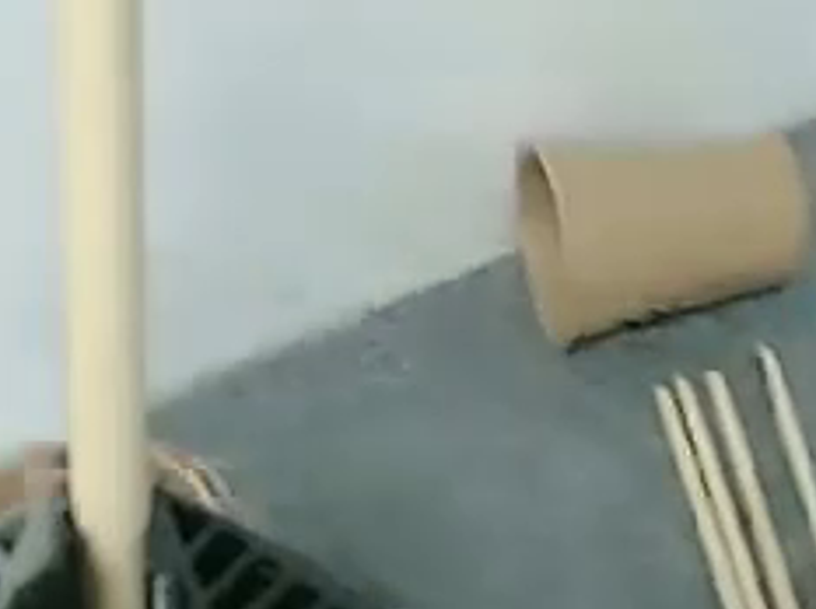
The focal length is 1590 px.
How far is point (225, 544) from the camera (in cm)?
11.8
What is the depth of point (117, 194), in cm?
12.0
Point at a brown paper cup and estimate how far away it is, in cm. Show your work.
Location: (635, 236)
Opposite edges: (521, 245), (808, 237)
Apparent size = sqrt((808 - 521)^2 + (245 - 237)^2) = 287 px
True size: about 8.7 cm
Depth = focal length * true size / apparent size = 1590 * 8.7 / 287 = 48.2 cm
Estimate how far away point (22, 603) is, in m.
0.111
